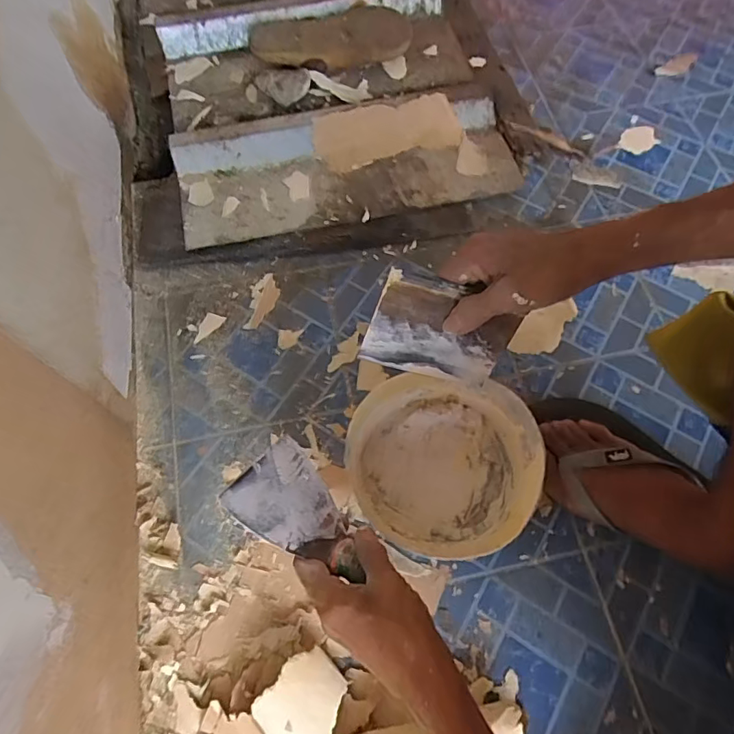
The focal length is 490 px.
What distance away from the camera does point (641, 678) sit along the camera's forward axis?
0.460m

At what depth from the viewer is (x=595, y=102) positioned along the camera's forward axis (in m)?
0.775

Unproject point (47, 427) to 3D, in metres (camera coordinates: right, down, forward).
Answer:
(-0.249, 0.047, 0.385)

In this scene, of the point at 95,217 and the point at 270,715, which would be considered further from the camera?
the point at 95,217

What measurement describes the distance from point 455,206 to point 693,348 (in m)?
0.366

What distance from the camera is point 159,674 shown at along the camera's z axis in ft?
1.491

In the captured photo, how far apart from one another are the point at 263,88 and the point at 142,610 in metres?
0.702

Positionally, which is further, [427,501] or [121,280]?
[121,280]

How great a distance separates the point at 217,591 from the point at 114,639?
93 mm

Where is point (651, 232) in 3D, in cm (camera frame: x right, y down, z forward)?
(19.4, -9.2, 33.7)

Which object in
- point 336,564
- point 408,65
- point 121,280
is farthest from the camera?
point 408,65

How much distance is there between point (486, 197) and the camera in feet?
2.253

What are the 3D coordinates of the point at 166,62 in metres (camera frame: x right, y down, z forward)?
(-0.322, -0.490, 0.793)

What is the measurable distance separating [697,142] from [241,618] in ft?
2.931

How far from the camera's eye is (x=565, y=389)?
23.02 inches

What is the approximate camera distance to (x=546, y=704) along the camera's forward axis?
44.9 cm

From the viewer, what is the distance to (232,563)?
0.496m

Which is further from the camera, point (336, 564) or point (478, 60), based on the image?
point (478, 60)

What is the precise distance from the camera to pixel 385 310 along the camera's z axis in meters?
0.391

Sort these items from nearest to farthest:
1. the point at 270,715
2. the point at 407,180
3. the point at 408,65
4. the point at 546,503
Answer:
the point at 270,715 → the point at 546,503 → the point at 407,180 → the point at 408,65

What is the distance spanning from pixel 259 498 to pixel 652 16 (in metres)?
1.105

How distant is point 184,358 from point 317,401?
171mm

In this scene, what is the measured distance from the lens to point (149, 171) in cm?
77.5
